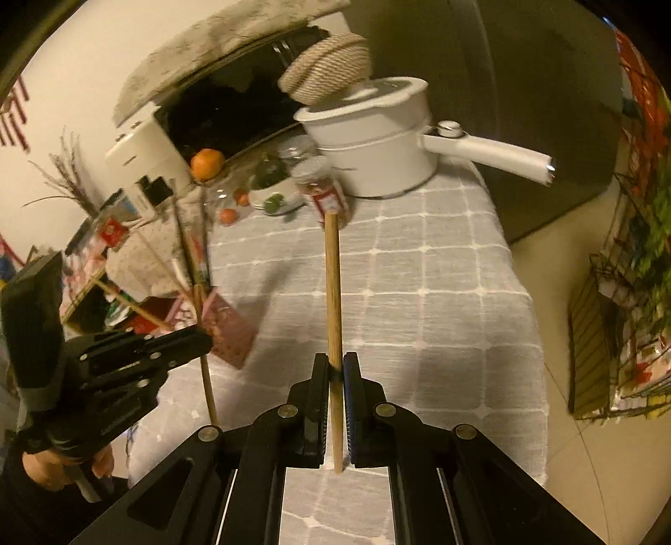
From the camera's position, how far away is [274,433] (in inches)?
2.56

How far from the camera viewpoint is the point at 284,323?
0.35 m

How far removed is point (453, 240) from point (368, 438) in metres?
0.33

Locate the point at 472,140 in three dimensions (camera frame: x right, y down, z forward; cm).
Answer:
(19.2, -22.0, 28.3)

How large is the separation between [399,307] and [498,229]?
0.19 metres

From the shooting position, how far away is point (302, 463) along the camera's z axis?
6.5 cm

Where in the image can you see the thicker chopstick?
[333,294]

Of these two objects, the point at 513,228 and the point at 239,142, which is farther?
the point at 513,228

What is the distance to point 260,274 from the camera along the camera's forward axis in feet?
1.40

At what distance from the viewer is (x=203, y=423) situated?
296 millimetres

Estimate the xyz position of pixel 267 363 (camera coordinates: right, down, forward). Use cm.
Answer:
(-9.1, 9.0, 32.1)

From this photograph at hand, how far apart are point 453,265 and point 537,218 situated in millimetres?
576

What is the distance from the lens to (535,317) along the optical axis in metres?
0.23

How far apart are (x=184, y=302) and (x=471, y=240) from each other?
1.327ft

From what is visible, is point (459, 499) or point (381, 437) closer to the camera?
point (459, 499)

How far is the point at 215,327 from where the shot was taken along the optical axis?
29.0 centimetres

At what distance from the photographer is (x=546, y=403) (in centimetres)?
17.5

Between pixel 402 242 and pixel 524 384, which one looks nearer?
pixel 524 384
